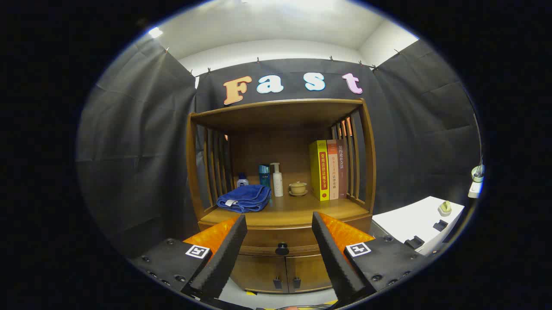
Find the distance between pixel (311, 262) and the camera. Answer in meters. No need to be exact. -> 0.33 meters
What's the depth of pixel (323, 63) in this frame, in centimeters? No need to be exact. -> 110 centimeters
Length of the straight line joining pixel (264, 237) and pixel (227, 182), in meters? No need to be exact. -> 0.41 meters
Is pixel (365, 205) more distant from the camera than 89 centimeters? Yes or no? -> no
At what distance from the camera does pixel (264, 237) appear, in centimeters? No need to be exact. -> 35 centimeters
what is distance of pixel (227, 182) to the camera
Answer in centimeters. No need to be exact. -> 67 centimeters
